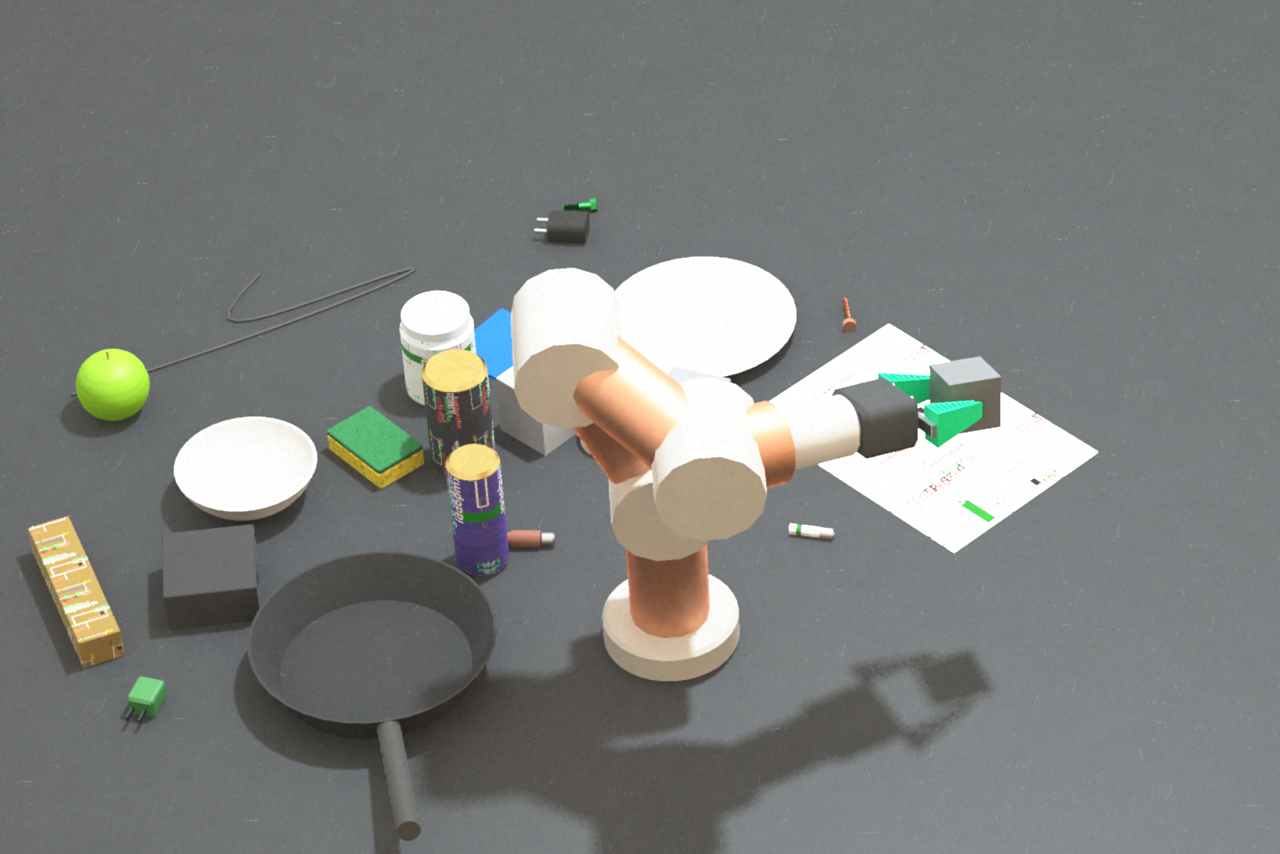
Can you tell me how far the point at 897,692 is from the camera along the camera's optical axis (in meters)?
3.96

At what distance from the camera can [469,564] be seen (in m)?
4.10

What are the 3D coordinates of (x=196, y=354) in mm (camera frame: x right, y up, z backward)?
(-468, 77, -4392)

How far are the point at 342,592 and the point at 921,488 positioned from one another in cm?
59.1

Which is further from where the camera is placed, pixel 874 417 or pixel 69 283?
pixel 69 283

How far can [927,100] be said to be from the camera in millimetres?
4675

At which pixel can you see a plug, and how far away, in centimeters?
(566, 226), 449.4 centimeters

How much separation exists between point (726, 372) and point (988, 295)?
12.17 inches

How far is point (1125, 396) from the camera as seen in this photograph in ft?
14.01

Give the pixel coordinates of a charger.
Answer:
(146, 698)

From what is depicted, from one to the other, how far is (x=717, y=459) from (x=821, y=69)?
115.3 centimetres

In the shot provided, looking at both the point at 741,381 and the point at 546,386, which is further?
the point at 741,381

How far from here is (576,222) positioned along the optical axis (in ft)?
14.75

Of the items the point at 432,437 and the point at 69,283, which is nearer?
the point at 432,437

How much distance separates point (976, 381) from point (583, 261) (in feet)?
2.54

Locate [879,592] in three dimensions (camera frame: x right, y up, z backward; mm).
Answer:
(234, -162, -4065)

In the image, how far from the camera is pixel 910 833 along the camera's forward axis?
3.82m

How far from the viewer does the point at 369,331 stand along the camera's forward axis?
14.475ft

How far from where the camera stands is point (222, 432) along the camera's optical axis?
4245 millimetres
